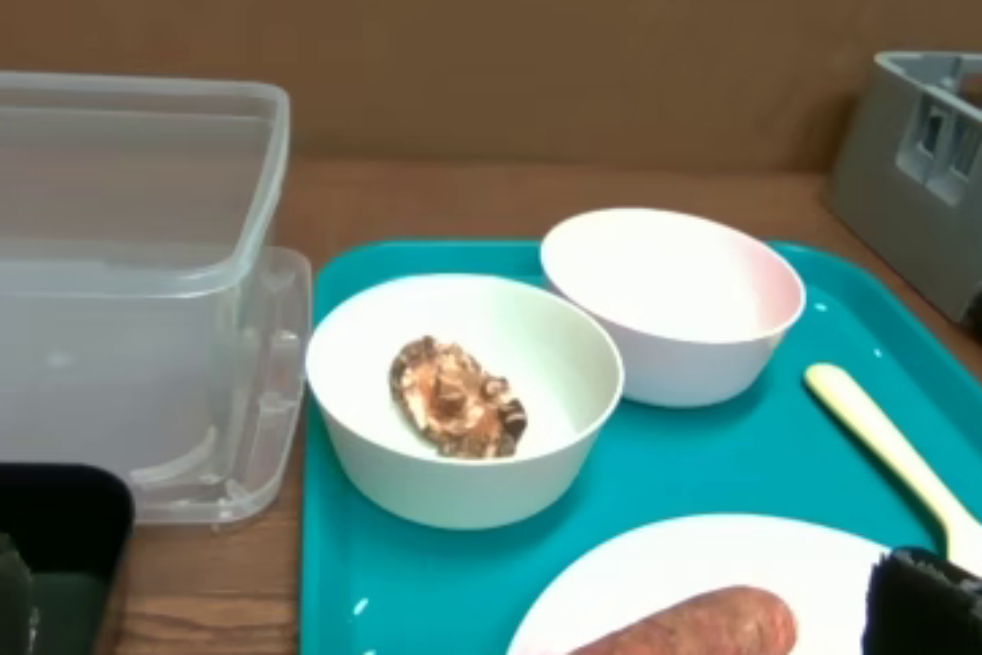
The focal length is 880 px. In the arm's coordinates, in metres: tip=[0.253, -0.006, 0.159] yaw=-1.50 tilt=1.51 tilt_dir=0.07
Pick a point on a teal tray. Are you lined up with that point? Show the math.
Teal tray: at (415, 594)
Spot straight below the gripper: below the picture
Offset right in the picture ≈ 0.002 m
Offset up in the picture ≈ 0.137 m
Picture right, in the arm's axes = (cos(yaw), sin(yaw)) = (cos(-1.50), sin(-1.50)) = (0.071, -0.997)
Picture up, in the arm's axes = (-sin(yaw), cos(yaw)) = (0.997, 0.071)
Move = offset right * picture right + offset up * picture up = 0.002 * (0.071, -0.997) + 0.137 * (0.997, 0.071) = (0.137, 0.008) m
Target = tip + move = (0.253, -0.006) + (0.137, 0.008) = (0.390, 0.002) m
Length of the move = sqrt(0.137^2 + 0.008^2) = 0.137 m
Lined up (within 0.02 m)? 0.137 >= 0.02, so no
